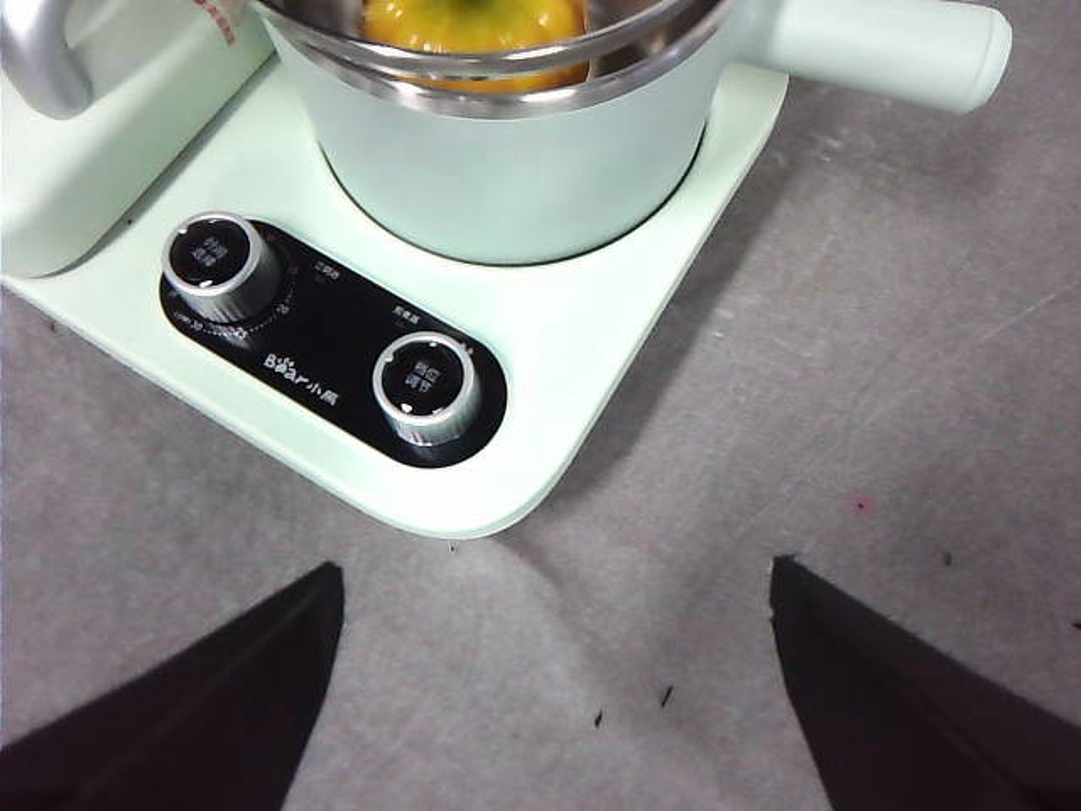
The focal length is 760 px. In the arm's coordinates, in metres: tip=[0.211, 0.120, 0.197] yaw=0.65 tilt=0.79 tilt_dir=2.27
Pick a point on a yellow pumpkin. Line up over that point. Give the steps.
Yellow pumpkin: pixel (436, 26)
Spot straight below the gripper: (575, 675)
Offset right in the picture ~ -0.044 m
Offset up in the picture ~ 0.195 m
Picture right, in the arm's axes = (cos(yaw), sin(yaw)) = (cos(0.65), sin(0.65)) = (0.796, 0.605)
Picture up, in the arm's axes = (-sin(yaw), cos(yaw)) = (-0.605, 0.796)
Move = offset right * picture right + offset up * picture up = -0.044 * (0.796, 0.605) + 0.195 * (-0.605, 0.796) = (-0.153, 0.129) m
New position = tip + move = (0.211, 0.120) + (-0.153, 0.129) = (0.058, 0.249) m
Length of the move = sqrt((-0.153)**2 + 0.129**2) = 0.200 m
Lined up already (within 0.02 m)? 0.200 >= 0.02, so no
